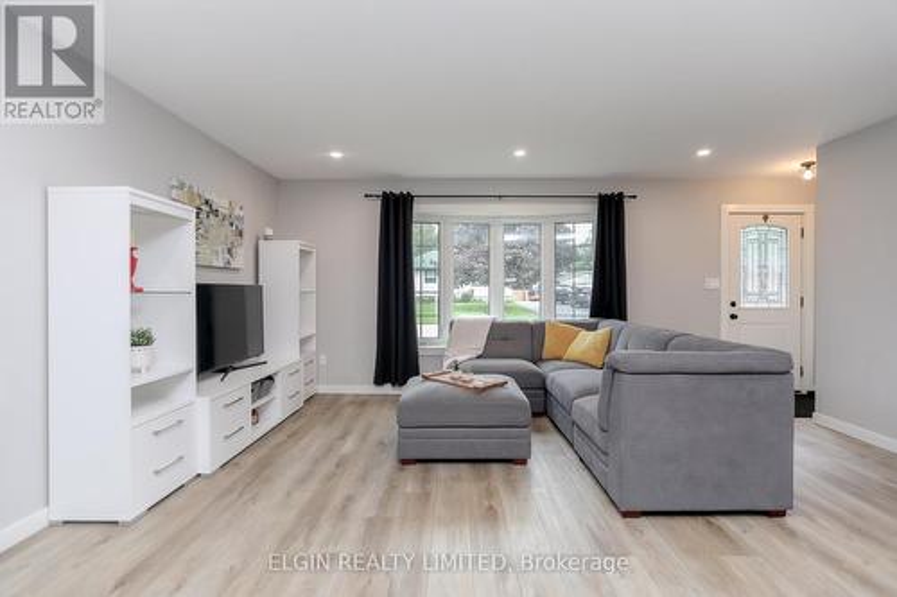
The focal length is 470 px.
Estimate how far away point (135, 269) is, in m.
2.639
